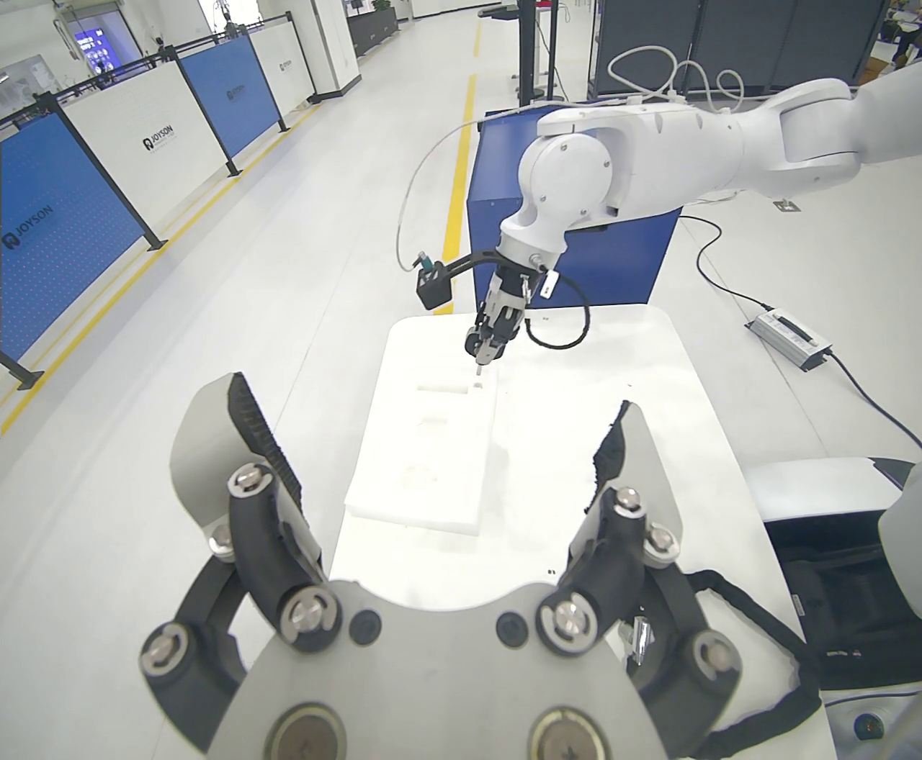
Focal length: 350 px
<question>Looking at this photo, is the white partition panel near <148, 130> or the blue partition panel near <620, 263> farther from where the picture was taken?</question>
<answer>The white partition panel.</answer>
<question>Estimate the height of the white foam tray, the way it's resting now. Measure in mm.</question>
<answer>42 mm.</answer>
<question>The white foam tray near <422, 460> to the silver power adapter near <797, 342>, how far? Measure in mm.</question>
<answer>1574 mm.</answer>
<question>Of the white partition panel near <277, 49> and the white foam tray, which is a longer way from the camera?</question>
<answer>The white partition panel.</answer>
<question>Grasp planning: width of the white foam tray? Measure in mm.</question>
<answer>214 mm.</answer>
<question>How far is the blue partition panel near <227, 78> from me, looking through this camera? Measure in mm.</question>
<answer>3448 mm.</answer>
